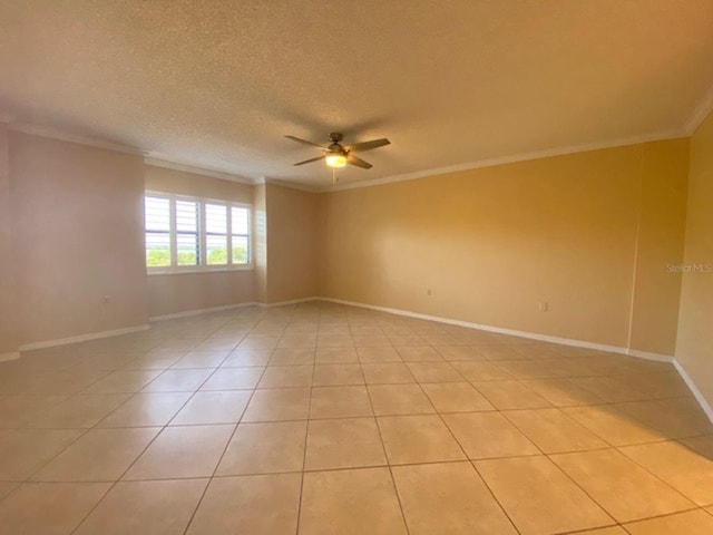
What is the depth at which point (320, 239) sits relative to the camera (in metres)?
7.29

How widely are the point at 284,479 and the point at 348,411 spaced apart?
2.60 ft

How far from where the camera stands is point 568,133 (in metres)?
3.61

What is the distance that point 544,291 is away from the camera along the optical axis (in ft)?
14.3

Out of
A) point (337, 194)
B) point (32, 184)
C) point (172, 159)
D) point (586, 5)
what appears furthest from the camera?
point (337, 194)

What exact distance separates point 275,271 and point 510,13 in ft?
18.7

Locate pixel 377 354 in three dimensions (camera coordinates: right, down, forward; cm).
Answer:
(26, 109, 368)

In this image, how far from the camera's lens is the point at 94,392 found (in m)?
2.65

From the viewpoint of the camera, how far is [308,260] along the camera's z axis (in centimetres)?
717

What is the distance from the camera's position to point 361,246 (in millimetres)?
6605

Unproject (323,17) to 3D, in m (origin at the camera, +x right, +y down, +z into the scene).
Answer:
(-0.20, -1.56, 1.84)

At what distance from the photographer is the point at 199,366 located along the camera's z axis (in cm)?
328

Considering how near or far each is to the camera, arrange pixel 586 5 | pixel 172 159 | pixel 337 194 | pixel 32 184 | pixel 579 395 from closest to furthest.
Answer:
1. pixel 586 5
2. pixel 579 395
3. pixel 32 184
4. pixel 172 159
5. pixel 337 194

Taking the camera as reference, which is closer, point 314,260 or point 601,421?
point 601,421

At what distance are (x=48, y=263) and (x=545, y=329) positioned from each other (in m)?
6.86

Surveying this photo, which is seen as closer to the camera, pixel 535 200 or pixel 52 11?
pixel 52 11

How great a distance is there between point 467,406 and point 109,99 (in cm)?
445

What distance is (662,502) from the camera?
1.56 metres

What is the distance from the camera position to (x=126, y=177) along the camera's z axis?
14.6 ft

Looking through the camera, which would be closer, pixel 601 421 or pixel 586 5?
pixel 586 5

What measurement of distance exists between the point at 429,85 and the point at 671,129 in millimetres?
3145

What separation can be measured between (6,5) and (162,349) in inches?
132

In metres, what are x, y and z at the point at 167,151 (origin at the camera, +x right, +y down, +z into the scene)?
(-2.89, -1.78, 4.51)
